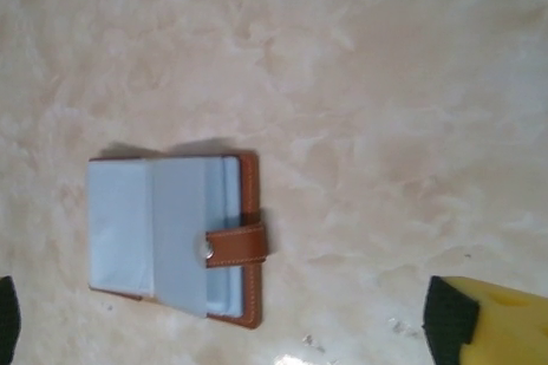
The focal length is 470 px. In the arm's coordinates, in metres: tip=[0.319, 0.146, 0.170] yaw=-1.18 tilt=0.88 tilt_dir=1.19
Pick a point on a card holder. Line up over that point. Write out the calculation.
Card holder: at (187, 255)
Where the gripper would land: (446, 230)
Gap right in the image ≈ -0.146 m
Gap up in the image ≈ -0.023 m
Image right, in the arm's axes = (cos(yaw), sin(yaw)) = (cos(-1.18), sin(-1.18)) = (0.381, -0.925)
Image up, in the arm's axes = (-sin(yaw), cos(yaw)) = (0.925, 0.381)
Move = gap right × image right + gap up × image up = -0.146 × (0.381, -0.925) + (-0.023) × (0.925, 0.381) = (-0.077, 0.126) m
Goal = tip + move = (0.319, 0.146) + (-0.077, 0.126) = (0.242, 0.272) m
Distance to move = √((-0.077)² + 0.126²) = 0.148 m
Lined up to begin with (within 0.02 m)? 0.148 ≥ 0.02, so no
